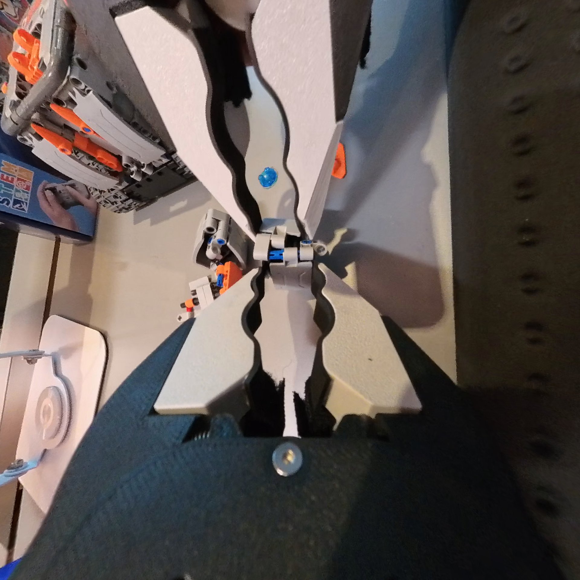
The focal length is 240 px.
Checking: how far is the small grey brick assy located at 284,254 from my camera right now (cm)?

13.3cm, roughly.

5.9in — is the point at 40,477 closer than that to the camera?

Nope

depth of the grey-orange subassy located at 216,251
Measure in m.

Somewhere near 0.171m.

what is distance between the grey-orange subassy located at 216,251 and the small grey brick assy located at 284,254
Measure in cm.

Straight line: 6.2cm.

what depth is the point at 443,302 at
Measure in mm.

The camera is 139mm from the point at 443,302.

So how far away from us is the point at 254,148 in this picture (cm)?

Close to 21.8cm.

